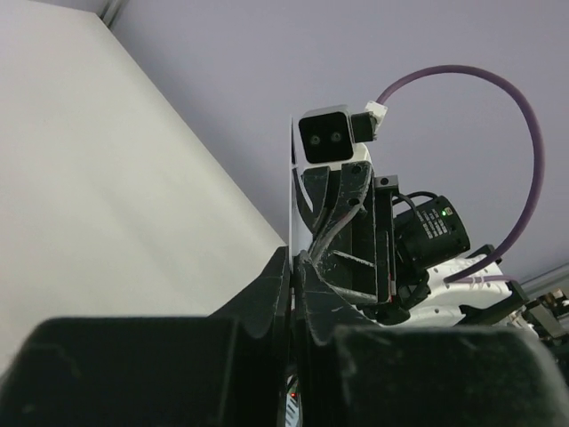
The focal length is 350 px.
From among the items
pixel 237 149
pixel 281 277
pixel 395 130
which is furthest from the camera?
pixel 237 149

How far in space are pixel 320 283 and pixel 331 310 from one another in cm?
2.0

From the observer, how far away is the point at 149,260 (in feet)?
1.657

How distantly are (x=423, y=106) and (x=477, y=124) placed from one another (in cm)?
10.5

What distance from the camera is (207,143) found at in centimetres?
83.3

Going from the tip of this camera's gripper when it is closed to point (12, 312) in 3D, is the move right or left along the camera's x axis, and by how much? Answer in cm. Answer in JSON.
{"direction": "left", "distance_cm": 28.5}

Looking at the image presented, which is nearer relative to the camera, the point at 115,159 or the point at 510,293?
the point at 510,293

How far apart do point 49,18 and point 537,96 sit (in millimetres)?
902

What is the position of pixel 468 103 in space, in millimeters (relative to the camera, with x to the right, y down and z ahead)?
(333, -205, 640)

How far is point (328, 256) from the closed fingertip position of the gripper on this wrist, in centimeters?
5.6

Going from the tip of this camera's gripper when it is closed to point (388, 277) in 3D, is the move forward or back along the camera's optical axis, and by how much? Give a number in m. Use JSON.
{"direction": "forward", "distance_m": 0.087}

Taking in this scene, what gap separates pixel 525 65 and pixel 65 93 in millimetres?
781

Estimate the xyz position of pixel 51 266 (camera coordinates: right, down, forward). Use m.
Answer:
(-0.280, 0.061, 0.404)

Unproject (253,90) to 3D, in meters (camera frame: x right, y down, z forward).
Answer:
(-0.076, -0.267, 0.749)

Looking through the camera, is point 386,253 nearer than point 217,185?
Yes

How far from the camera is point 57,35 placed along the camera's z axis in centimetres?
63.5

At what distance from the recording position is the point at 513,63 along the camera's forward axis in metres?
0.595

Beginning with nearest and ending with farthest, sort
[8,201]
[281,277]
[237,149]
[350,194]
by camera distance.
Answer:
[281,277], [350,194], [8,201], [237,149]

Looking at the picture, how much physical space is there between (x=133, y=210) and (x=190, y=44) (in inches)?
17.11

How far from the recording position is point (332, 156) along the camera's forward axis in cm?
29.6

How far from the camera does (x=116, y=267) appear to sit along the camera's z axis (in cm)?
46.1

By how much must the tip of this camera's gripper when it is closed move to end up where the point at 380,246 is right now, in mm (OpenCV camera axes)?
(63, 4, 95)

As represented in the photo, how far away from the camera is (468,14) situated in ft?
1.935

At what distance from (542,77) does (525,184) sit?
19.1cm

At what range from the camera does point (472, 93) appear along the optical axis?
632 millimetres

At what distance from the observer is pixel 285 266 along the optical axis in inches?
4.75

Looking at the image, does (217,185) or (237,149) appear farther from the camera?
(237,149)
